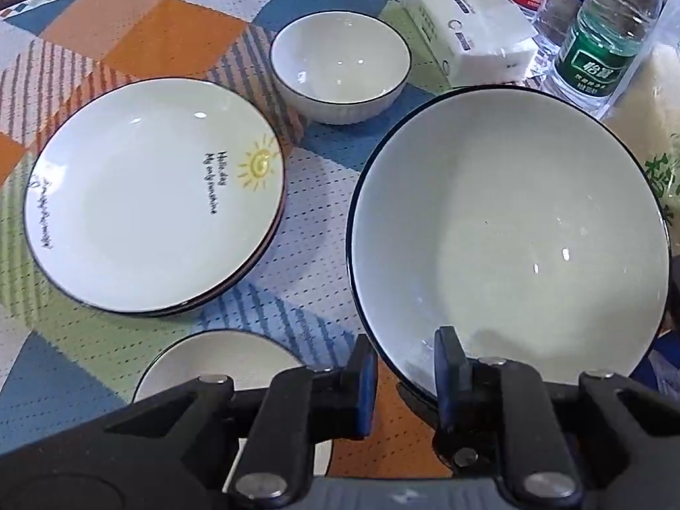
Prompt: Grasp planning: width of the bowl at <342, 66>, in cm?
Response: 11.5

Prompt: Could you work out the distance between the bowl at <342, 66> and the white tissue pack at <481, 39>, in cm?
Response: 13.7

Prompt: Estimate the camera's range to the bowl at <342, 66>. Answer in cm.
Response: 42.8

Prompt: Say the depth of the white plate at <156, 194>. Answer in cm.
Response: 34.2

